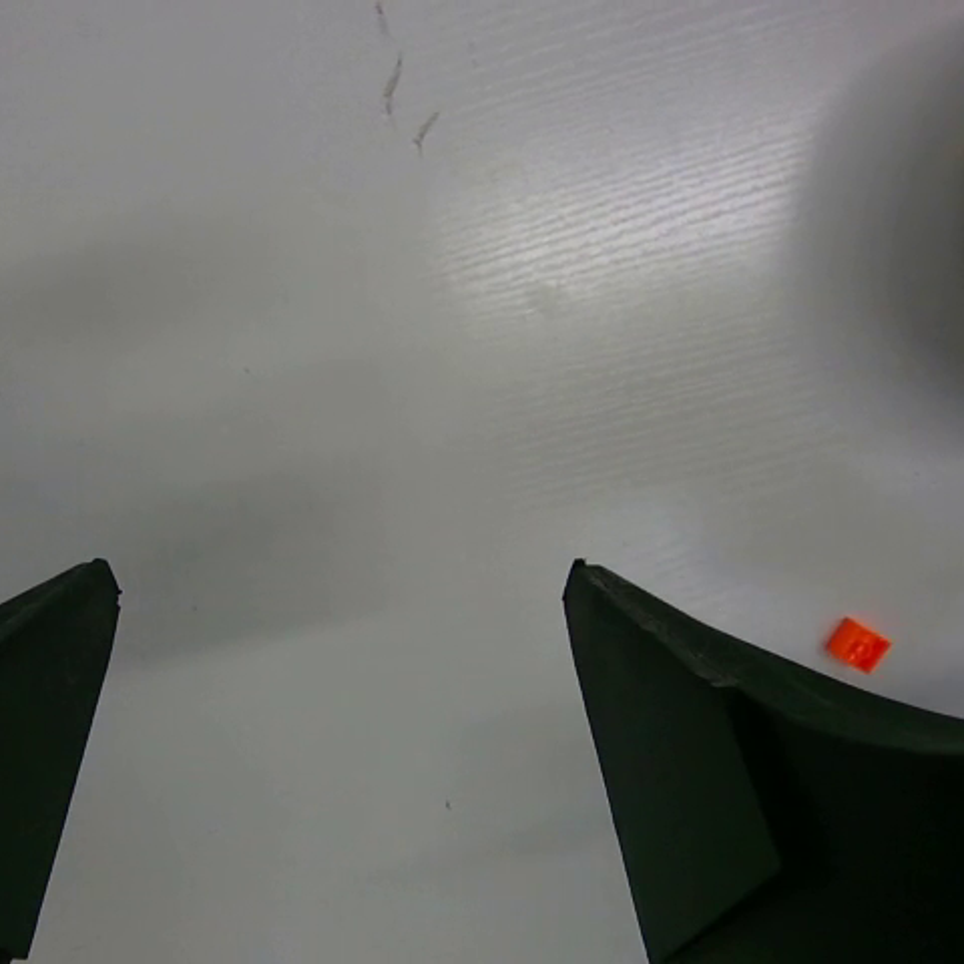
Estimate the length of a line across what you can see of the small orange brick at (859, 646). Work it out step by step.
Real span: about 2.1 cm
Opposite edges: (835, 630), (878, 659)
Span in the image = sqrt((878 - 835)^2 + (659 - 630)^2) = 52 px
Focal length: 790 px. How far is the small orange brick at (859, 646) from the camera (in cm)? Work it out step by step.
Distance = focal length * real span / span in the image = 790 * 2.1 / 52 = 31.9 cm
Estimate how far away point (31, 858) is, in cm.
11.3
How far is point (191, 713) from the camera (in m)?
0.313
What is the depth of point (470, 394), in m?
0.283
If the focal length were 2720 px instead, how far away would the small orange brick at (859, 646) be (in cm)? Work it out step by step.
Distance = focal length * real span / span in the image = 2720 * 2.1 / 52 = 109.8 cm
